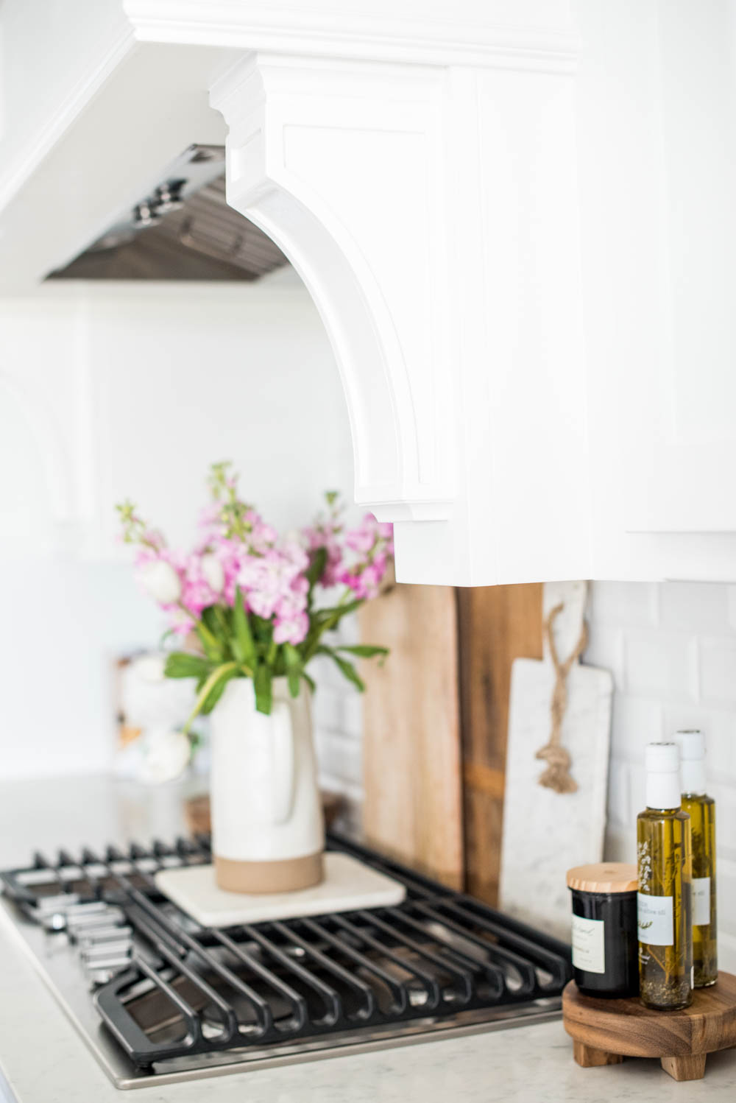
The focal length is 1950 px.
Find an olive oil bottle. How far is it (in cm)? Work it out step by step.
Position in the image: (663, 885)
Opposite edges: (661, 744), (665, 1008)
Apparent size = √((665 - 661)² + (1008 - 744)²) = 264 px
Actual size ≈ 22.9 cm
Distance = focal length · actual size / apparent size = 1950 · 22.9 / 264 = 169.1 cm
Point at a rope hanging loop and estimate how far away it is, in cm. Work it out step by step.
Position in the image: (558, 711)
Opposite edges: (556, 791), (562, 604)
Apparent size = √((562 - 556)² + (791 - 604)²) = 187 px
Actual size ≈ 19.6 cm
Distance = focal length · actual size / apparent size = 1950 · 19.6 / 187 = 204.4 cm
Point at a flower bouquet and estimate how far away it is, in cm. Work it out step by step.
Position in the image: (260, 662)
Opposite edges: (227, 463), (267, 890)
Apparent size = √((267 - 227)² + (890 - 463)²) = 429 px
Actual size ≈ 48.6 cm
Distance = focal length · actual size / apparent size = 1950 · 48.6 / 429 = 220.9 cm
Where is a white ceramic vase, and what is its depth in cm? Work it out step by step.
Position in the image: (266, 791)
Opposite edges: (248, 679), (270, 890)
Apparent size = √((270 - 248)² + (890 - 679)²) = 212 px
Actual size ≈ 24.1 cm
Distance = focal length · actual size / apparent size = 1950 · 24.1 / 212 = 221.7 cm
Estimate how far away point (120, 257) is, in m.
2.391
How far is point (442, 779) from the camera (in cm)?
231.3
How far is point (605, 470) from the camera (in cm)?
166.4
